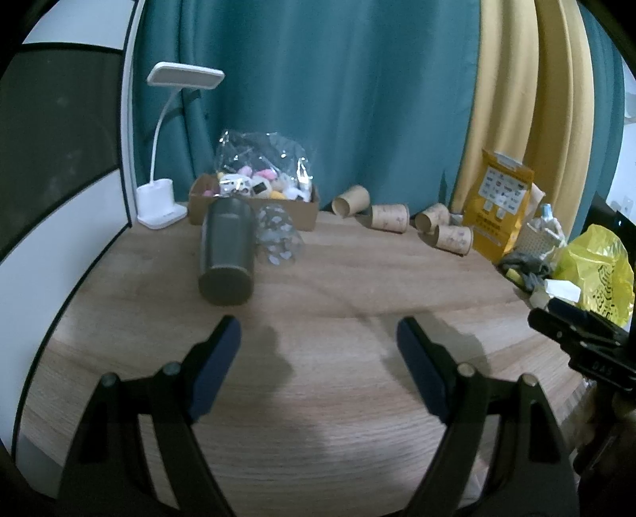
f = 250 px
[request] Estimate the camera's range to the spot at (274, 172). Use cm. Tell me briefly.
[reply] Measured from the camera, the spot at (274, 172) is 47.4 cm away.
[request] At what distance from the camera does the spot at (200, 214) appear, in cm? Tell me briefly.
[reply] The estimated depth of the spot at (200, 214) from the camera is 43.5 cm.
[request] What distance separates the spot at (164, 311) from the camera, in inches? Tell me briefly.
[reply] The z-distance from the camera to the spot at (164, 311) is 10.3 in.
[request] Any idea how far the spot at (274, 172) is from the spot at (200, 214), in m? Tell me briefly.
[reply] As the crow flies, the spot at (274, 172) to the spot at (200, 214) is 0.172 m.
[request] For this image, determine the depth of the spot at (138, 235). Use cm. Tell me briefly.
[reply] From the viewpoint of this photo, the spot at (138, 235) is 38.8 cm away.
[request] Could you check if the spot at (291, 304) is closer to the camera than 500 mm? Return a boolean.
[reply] True
